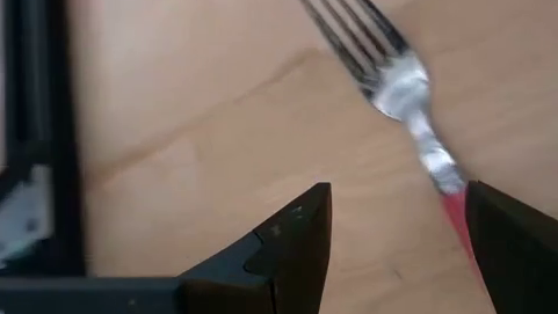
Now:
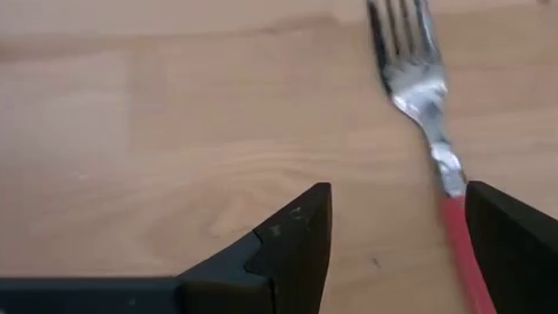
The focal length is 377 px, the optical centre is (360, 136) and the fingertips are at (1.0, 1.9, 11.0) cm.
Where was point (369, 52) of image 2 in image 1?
[345, 71]
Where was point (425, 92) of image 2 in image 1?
[404, 90]
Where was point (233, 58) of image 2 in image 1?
[251, 114]
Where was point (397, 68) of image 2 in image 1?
[373, 76]
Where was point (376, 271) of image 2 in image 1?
[399, 283]
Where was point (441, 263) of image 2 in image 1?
[461, 268]
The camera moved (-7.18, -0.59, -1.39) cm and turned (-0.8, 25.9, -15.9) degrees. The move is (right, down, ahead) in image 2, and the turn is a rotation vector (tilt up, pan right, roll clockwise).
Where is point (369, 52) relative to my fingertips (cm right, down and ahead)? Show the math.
In image 1: (345, 71)
Lens distortion: small
Without the rotation = (345, 71) rotated by (0.8, -25.9, 15.9) degrees = (183, 30)
Shift in x = 183 - 369 = -186 px
Pixels from centre = 183 - 360 = -177 px
Depth = (focal length * move right - pixels from centre * move ahead) / shift = (377 * (-7.18) - (-177) * (-1.39)) / (-186) = (-2706.86 - 246.03) / (-186) = -2952.89 / (-186) = 15.9 cm
Right of the camera = (x - centre x) * depth / focal length = (369 - 360) * 15.9 / 377 = 0.4 cm
Down from the camera = (y - centre y) * depth / focal length = (52 - 136) * 15.9 / 377 = -3.5 cm
From the fingertips = (right, down, depth) - fingertips = (0.4, -3.5, 15.9) - (1.0, 1.9, 11.0) = (-0.6, -5.4, 4.9) cm
Between the fingers? no
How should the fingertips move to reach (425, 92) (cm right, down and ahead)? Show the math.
In image 1: (404, 90)
Lens distortion: small
Without the rotation = (404, 90) rotated by (0.8, -25.9, 15.9) degrees = (243, 72)
Shift in x = 243 - 425 = -182 px
Pixels from centre = 243 - 360 = -117 px
Depth = (focal length * move right - pixels from centre * move ahead) / shift = (377 * (-7.18) - (-117) * (-1.39)) / (-182) = (-2706.86 - 162.63) / (-182) = -2869.49 / (-182) = 15.8 cm
Right of the camera = (x - centre x) * depth / focal length = (425 - 360) * 15.8 / 377 = 2.7 cm
Down from the camera = (y - centre y) * depth / focal length = (92 - 136) * 15.8 / 377 = -1.8 cm
From the fingertips = (right, down, depth) - fingertips = (2.7, -1.8, 15.8) - (1.0, 1.9, 11.0) = (1.7, -3.7, 4.8) cm
Between the fingers? no
